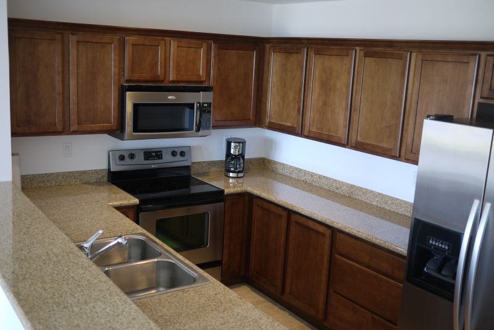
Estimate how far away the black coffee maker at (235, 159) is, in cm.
463.7
